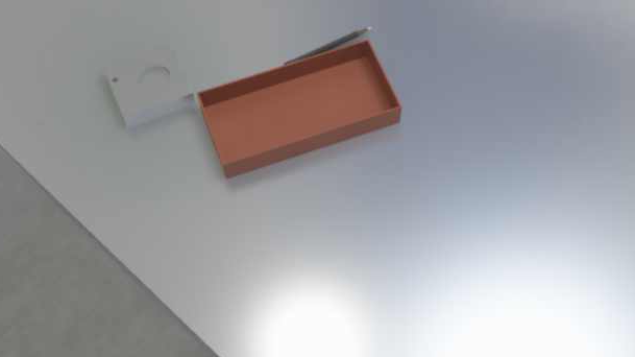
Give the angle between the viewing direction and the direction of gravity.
approximately 29 degrees
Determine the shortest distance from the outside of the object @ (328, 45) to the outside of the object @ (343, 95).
approximately 1.4 centimetres
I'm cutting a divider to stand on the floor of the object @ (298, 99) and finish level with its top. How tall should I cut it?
approximately 3.0 centimetres
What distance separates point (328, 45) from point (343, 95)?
approximately 7.2 centimetres
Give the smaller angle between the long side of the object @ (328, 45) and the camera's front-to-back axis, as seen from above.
approximately 63 degrees
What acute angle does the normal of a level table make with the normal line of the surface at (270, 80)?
approximately 89 degrees
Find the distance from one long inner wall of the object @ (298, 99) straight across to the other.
approximately 9.9 centimetres
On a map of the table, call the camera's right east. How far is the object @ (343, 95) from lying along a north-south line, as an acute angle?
approximately 71 degrees
